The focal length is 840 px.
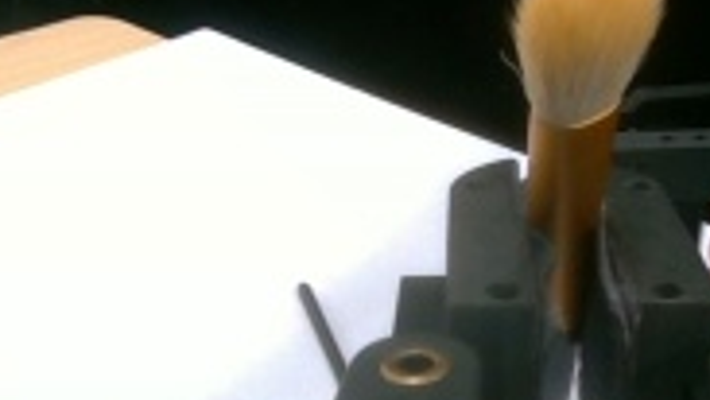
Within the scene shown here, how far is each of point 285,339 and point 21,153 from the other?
0.19 metres

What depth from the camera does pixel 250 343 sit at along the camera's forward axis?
1.169 ft

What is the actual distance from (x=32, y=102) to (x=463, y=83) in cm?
78.6

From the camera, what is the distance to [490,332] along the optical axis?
0.07 metres

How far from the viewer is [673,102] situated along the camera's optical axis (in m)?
0.27

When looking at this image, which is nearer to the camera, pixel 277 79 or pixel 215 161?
pixel 215 161

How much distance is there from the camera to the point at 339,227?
0.44 m

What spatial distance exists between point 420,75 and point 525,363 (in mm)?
1176

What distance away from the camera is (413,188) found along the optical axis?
1.592ft

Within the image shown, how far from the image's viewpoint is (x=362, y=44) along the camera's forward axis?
1.26 meters

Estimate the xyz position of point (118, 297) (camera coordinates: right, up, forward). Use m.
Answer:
(-0.097, -0.040, 0.370)

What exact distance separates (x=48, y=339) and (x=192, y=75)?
0.26 metres

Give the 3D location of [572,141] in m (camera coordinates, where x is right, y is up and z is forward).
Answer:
(0.021, 0.006, 0.080)

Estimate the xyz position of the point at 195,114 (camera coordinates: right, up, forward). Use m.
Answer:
(-0.093, 0.052, 0.519)

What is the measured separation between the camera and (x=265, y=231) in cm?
42.6

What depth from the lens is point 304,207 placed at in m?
0.45

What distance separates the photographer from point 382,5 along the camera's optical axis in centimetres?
121.8

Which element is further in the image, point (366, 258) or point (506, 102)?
point (506, 102)

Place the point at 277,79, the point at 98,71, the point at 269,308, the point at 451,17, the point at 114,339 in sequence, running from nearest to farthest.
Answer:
the point at 114,339 → the point at 269,308 → the point at 98,71 → the point at 277,79 → the point at 451,17

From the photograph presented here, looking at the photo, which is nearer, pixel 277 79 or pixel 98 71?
pixel 98 71

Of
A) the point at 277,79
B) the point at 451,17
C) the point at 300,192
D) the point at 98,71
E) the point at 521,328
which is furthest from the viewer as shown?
the point at 451,17

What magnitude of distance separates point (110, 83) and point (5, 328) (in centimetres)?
22.5

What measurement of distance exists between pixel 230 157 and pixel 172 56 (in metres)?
0.13
